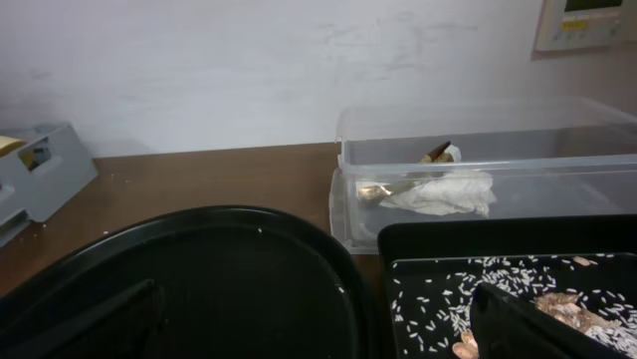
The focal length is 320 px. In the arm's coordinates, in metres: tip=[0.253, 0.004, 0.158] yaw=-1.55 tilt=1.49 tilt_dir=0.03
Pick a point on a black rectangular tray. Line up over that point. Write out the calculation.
Black rectangular tray: pixel (428, 249)
Going straight down, the gripper lands: below the image
Offset right in the image: about 0.099 m
Offset up in the image: about 0.188 m
Image right, in the arm's axes = (cos(yaw), sin(yaw)) = (cos(-1.55), sin(-1.55)) = (0.021, -1.000)
Image up, in the arm's axes = (-sin(yaw), cos(yaw)) = (1.000, 0.021)
Move = offset right * image right + offset up * image up = 0.099 * (0.021, -1.000) + 0.188 * (1.000, 0.021) = (0.190, -0.095) m
New position = tip + move = (0.253, 0.004) + (0.190, -0.095) = (0.443, -0.091) m
Distance to move = sqrt(0.190^2 + (-0.095)^2) = 0.212 m
Lined up already (within 0.02 m)? 0.212 >= 0.02, so no
